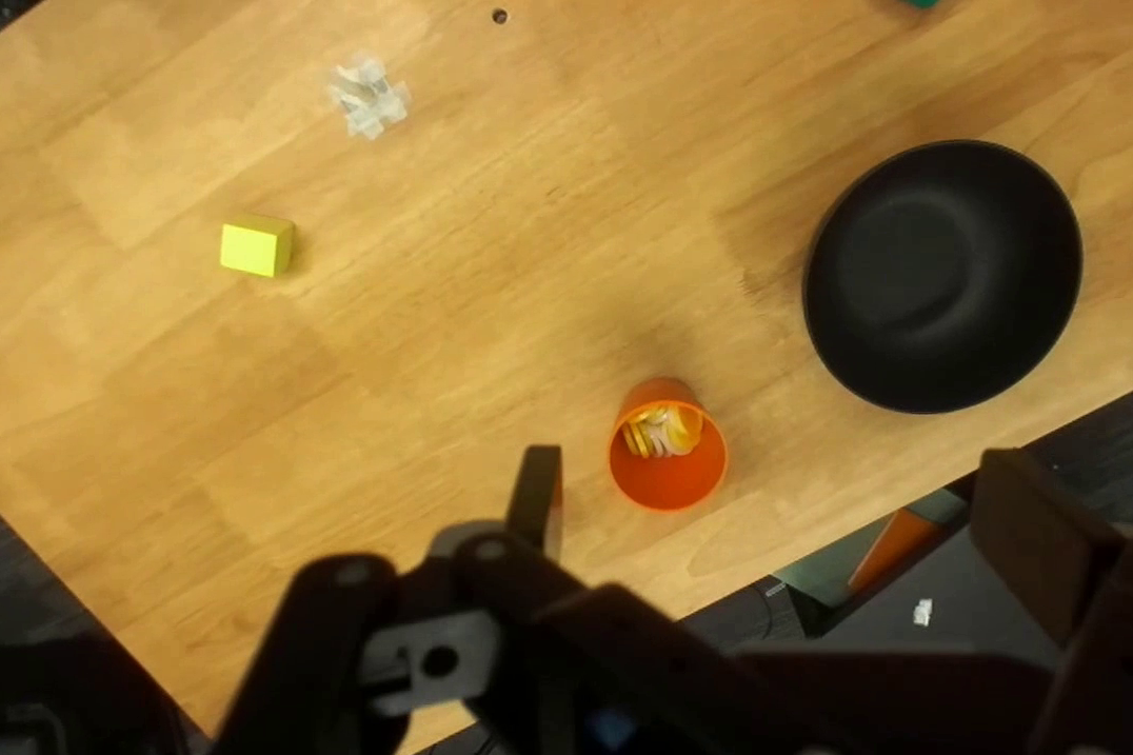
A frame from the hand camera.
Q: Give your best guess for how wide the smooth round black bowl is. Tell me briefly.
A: 163 mm wide.
